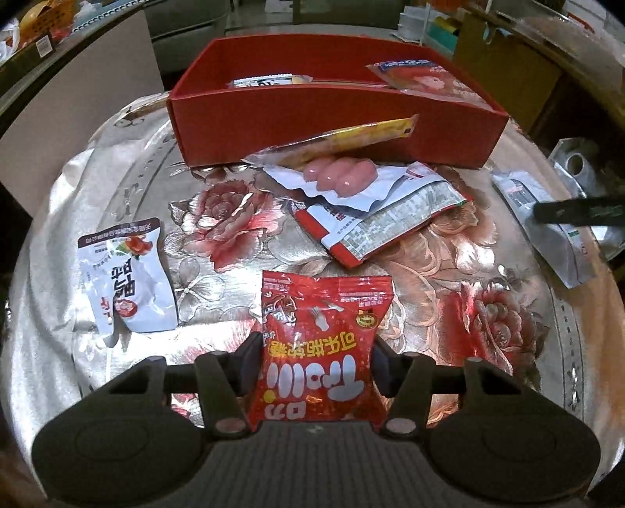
estimated depth of point (254, 121) - 19.3 cm
dist point (493, 219) to point (250, 207) - 20.8 cm
point (183, 342)-to-point (503, 72) depth gap - 35.3 cm
depth at point (229, 28) - 126.7 cm
range to point (330, 173) - 20.4 cm
